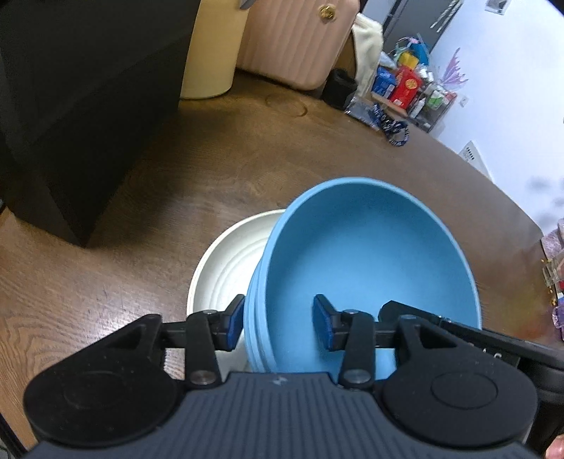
[INFO] the surface at (498, 248) depth (from camera) (metres): 0.43
[INFO] deeper of the surface at (65, 154) and the surface at (134, 196): surface at (134, 196)
[INFO] sensor-to-surface at (117, 302) distance (metres): 0.19
[INFO] the surface at (292, 78) range from camera (metres): 0.44
[INFO] farther-by the surface at (383, 143) vs the surface at (267, 14) (metres): 0.12
[INFO] estimated 3D distance, the surface at (65, 154) to the surface at (292, 78) (metres): 0.43
